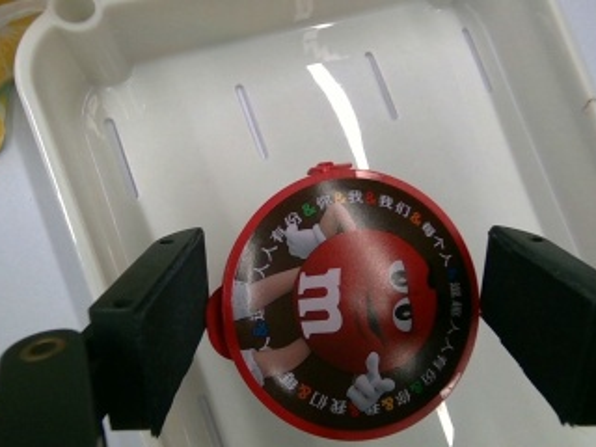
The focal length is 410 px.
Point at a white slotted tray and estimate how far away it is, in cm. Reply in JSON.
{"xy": [194, 97], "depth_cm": 17.3}
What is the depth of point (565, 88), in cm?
17.8
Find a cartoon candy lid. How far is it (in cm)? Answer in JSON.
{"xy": [341, 311], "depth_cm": 8.8}
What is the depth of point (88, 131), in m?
0.161
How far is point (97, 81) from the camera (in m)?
0.162
